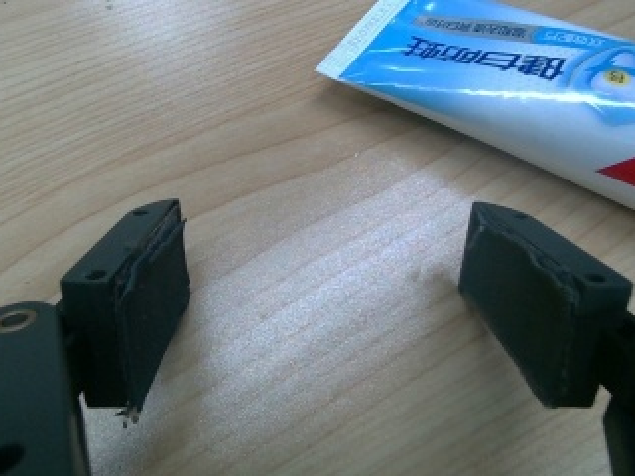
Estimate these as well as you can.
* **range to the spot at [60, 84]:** 5.1 inches
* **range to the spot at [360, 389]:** 3.9 inches
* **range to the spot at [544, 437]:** 3.8 inches
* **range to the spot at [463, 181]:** 4.9 inches
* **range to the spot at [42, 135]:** 4.8 inches
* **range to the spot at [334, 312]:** 4.1 inches
